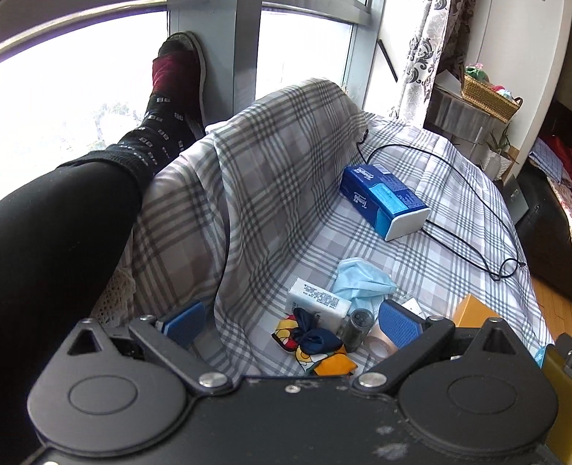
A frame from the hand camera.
Query: the depth at the crumpled blue face mask at <362, 283>? Reply in plain English.
Result: 354 millimetres, roughly.
Query: Report the depth value at the dark cylinder at <358, 323>. Reply in plain English.
Result: About 278 millimetres.
Query: How far from the patterned sock at <156, 119> is the dark cylinder at <358, 323>? Reply in plain English.
Result: That's roughly 359 millimetres.
Query: Which has more distance from the camera: the knotted multicoloured cloth at <313, 345> or the blue tissue pack at <384, 201>? Reply in plain English.
Result: The blue tissue pack.
Query: Tell me how far into the scene the surface at <82, 189> sits, measured from the camera. Reply in plain English.
Result: Somewhere near 154 millimetres.
Query: whether the white labelled packet at <318, 300> is farther from the viewer than the plaid-covered bed at <451, 214>
True or false?
Result: False
Query: Which is nearer to the camera, would you say: the patterned sock at <156, 119> or the surface at <412, 39>? Reply in plain English.
Result: The patterned sock at <156, 119> is closer to the camera.
Query: depth of the surface at <211, 237>
Reply in plain English.
Result: Close to 285 millimetres.
